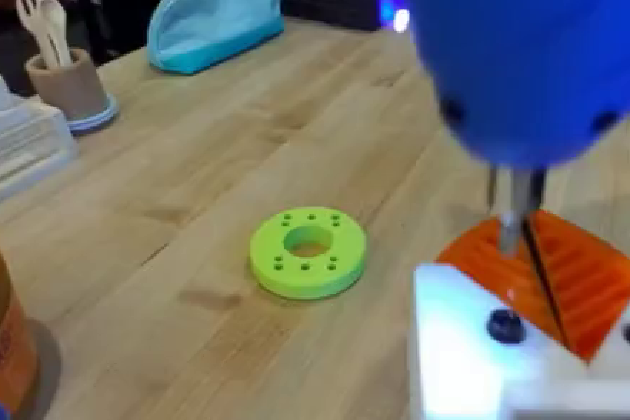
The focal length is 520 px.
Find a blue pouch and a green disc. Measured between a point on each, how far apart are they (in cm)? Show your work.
Blue pouch: at (216, 17), depth: about 68.7 cm
Green disc: at (312, 230), depth: about 41.4 cm
Gap across the image: about 31.4 cm
Depth gap = 68.7 - 41.4 = 27.3 cm
Distance = sqrt(gap across the image^2 + depth gap^2) = sqrt(31.4^2 + 27.3^2) = 41.6 cm
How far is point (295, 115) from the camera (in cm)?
59.5
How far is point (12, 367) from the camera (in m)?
0.266
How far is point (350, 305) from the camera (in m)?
0.374
